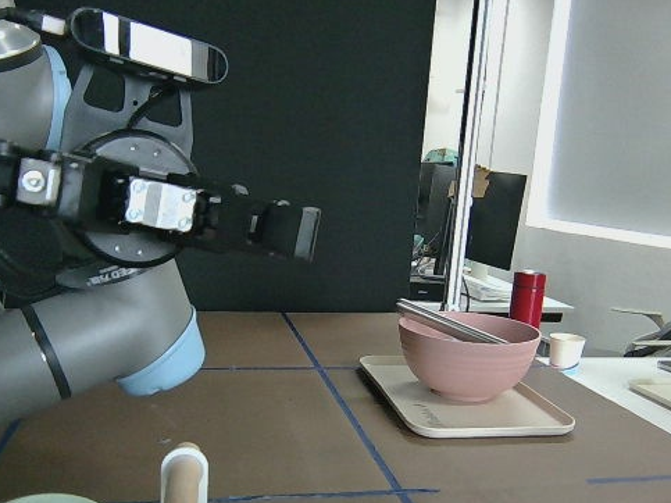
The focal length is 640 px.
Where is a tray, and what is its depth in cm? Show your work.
Location: (520, 413)
Endpoints: (381, 389), (568, 430)
Span in pixels = √((568 - 381)² + (430 - 389)²) = 191 px
Physical span ≈ 25.3 cm
Depth = focal length · physical span / span in pixels = 640 · 25.3 / 191 = 84.8 cm
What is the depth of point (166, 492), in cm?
25.9
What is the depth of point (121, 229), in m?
0.356
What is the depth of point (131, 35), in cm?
36.6
